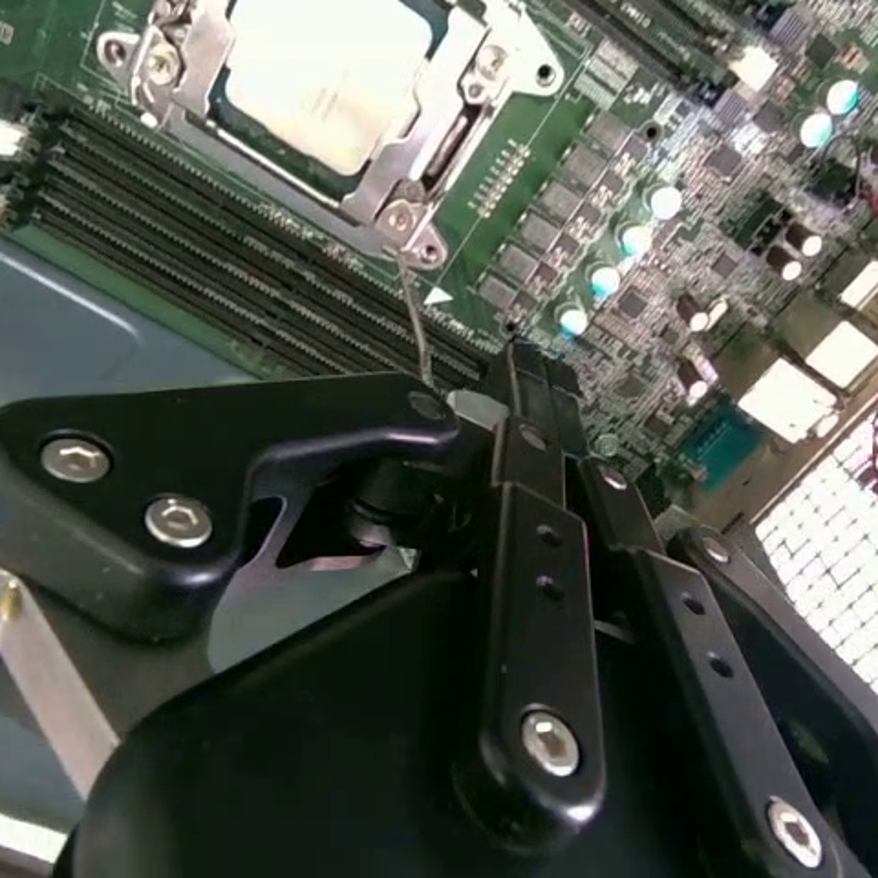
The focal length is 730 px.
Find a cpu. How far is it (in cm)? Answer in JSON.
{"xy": [328, 68], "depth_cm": 17.8}
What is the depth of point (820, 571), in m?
0.180
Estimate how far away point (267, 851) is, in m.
0.051
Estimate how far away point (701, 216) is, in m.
0.203
